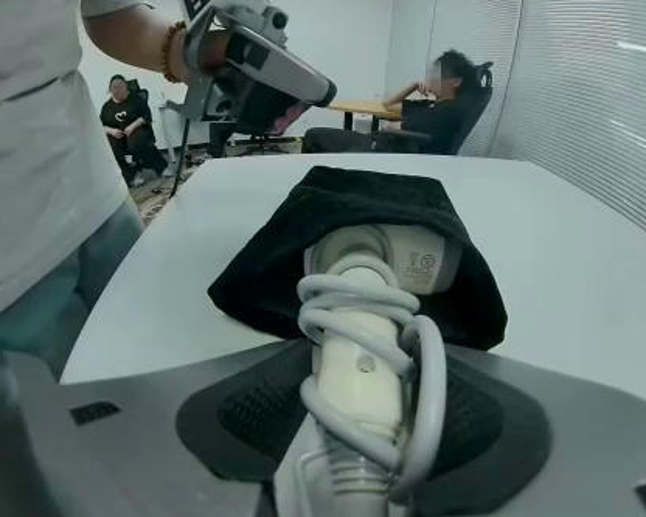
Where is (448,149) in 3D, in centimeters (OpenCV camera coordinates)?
(64.3, -56.1, 103.9)

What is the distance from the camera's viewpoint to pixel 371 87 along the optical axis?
2712mm

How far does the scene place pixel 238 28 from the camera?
0.142m

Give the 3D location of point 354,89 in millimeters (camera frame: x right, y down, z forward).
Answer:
(372, -2304, 2731)

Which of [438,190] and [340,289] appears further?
[438,190]

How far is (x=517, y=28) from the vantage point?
702 mm

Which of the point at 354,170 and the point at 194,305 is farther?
the point at 354,170

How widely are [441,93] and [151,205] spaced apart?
2463 millimetres

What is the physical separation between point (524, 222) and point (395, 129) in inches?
36.09

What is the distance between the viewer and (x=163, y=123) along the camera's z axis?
2.515m

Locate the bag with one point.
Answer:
(264,275)

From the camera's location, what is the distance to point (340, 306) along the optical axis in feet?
0.342

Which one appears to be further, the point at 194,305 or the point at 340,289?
the point at 194,305

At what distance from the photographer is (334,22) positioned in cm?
219.1

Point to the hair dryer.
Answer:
(367, 357)

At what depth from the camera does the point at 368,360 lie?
0.088 m

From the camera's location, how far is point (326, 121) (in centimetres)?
281.6

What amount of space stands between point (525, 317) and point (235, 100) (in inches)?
14.32

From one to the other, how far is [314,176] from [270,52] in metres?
0.259
